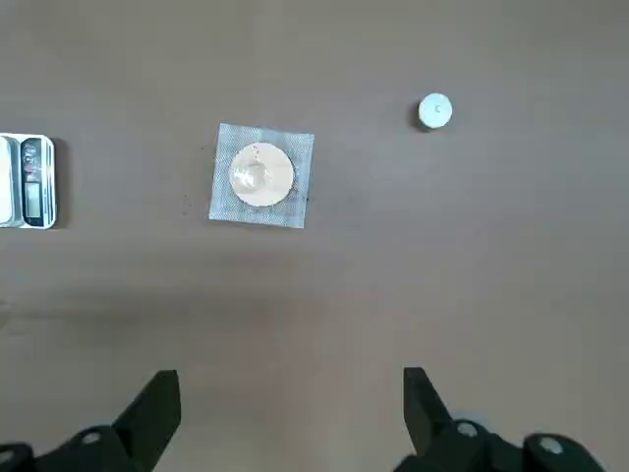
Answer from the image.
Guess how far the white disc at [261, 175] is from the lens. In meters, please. 0.497 meters
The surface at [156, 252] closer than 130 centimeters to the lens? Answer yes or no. yes
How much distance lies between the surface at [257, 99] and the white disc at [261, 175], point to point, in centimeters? 18.7 centimeters
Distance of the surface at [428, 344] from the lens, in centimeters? 65.9 centimeters
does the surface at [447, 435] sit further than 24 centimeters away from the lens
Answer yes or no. no
